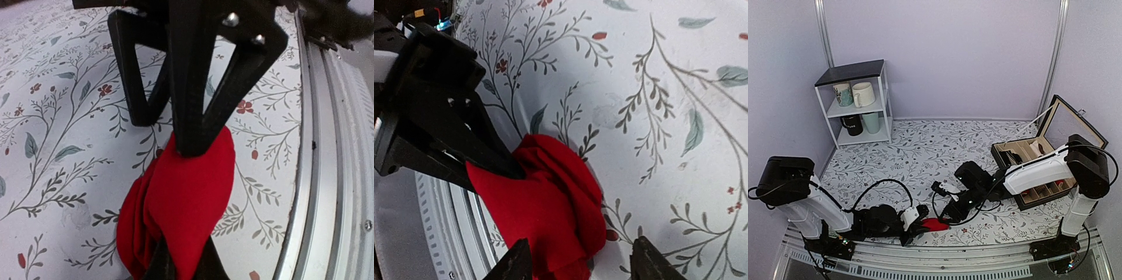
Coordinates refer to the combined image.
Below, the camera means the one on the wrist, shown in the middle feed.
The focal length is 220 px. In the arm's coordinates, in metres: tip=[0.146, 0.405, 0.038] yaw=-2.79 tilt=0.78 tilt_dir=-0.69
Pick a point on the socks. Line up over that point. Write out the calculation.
Socks: pixel (549, 211)
Spot straight below the gripper: (598, 238)
Gap right in the picture ≈ -0.017 m
Gap up in the picture ≈ 0.017 m
Picture right, in the arm's axes = (cos(yaw), sin(yaw)) = (cos(-2.79), sin(-2.79)) = (-0.939, -0.344)
Picture up, in the arm's axes = (-sin(yaw), cos(yaw)) = (0.344, -0.939)
Move = gap right × picture right + gap up × picture up = -0.017 × (-0.939, -0.344) + 0.017 × (0.344, -0.939) = (0.022, -0.010) m
Goal = tip + move = (0.146, 0.405) + (0.022, -0.010) = (0.168, 0.395) m
Length of the move = √(0.022² + (-0.010)²) = 0.024 m
Lined up before the move (within 0.02 m)? 0.024 ≥ 0.02, so no
